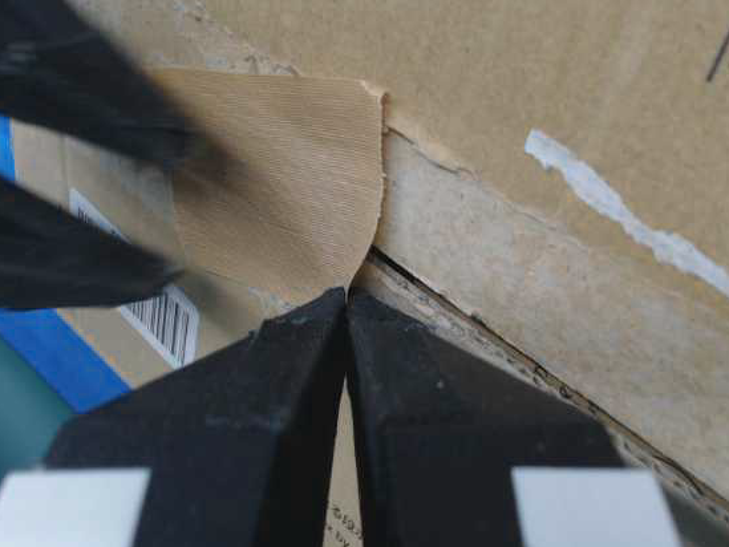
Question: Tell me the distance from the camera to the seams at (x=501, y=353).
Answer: 13.7 cm

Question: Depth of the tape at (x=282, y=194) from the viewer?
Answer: 16.5 cm

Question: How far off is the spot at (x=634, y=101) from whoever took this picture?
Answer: 10.9 cm

